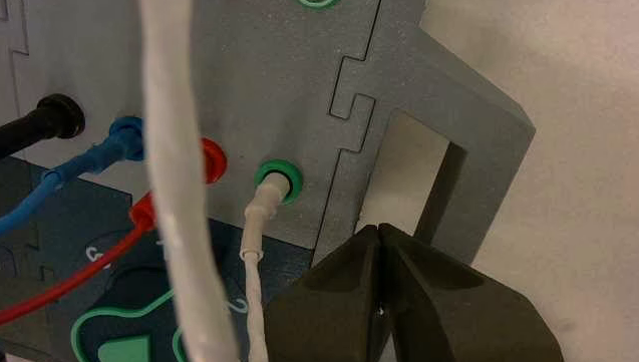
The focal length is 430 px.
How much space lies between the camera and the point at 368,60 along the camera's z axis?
0.347 feet

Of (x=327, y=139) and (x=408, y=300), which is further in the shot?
(x=327, y=139)

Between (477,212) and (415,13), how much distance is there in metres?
0.057

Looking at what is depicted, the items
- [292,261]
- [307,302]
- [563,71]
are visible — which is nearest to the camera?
[307,302]

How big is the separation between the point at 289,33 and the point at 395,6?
2.7 cm

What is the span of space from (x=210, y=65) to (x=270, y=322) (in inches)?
2.82

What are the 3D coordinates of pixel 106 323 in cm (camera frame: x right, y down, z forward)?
(-6.9, 4.6, 14.7)

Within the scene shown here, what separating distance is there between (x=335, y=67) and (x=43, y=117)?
8.4cm

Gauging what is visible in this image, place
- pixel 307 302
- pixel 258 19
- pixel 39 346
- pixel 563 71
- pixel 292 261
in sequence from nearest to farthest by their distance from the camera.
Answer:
pixel 307 302
pixel 258 19
pixel 292 261
pixel 563 71
pixel 39 346

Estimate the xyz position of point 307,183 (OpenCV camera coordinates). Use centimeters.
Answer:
(-0.3, 0.0, 12.7)

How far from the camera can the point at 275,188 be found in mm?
122

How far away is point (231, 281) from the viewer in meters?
0.152

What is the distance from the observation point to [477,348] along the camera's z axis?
0.069 m

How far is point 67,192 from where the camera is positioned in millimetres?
151

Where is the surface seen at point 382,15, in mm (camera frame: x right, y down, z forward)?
(15, -40, 100)

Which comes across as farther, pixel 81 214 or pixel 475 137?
pixel 81 214

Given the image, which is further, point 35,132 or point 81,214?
point 81,214

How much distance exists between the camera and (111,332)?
0.487 ft

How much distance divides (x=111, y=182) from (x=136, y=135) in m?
0.024

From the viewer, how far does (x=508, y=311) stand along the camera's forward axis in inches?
2.99

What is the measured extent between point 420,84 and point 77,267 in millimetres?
142

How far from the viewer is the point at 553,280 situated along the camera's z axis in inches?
8.33

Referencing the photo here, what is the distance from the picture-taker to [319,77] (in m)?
0.111
